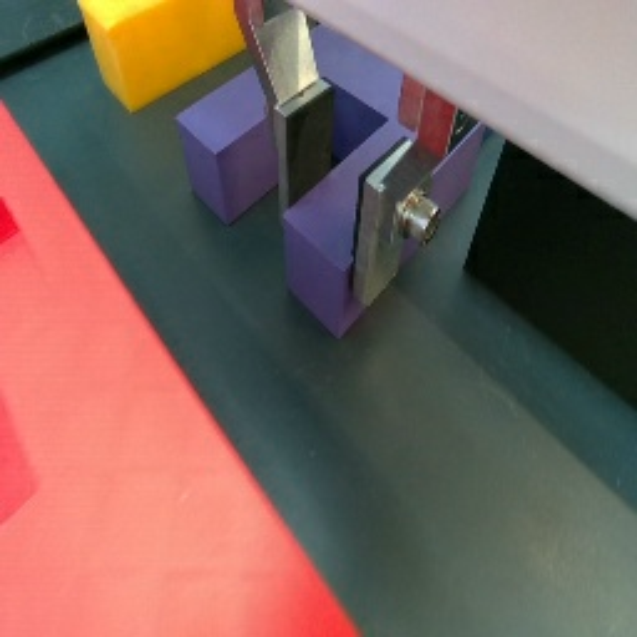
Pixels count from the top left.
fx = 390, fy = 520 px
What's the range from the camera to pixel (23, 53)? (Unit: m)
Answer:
0.25 metres
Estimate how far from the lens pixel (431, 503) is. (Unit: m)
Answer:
0.12 metres
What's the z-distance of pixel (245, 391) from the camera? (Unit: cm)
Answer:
14 centimetres
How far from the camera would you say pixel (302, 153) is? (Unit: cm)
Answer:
15 centimetres
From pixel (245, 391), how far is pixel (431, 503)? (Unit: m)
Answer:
0.07 metres
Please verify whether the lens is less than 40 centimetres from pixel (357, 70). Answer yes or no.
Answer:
yes
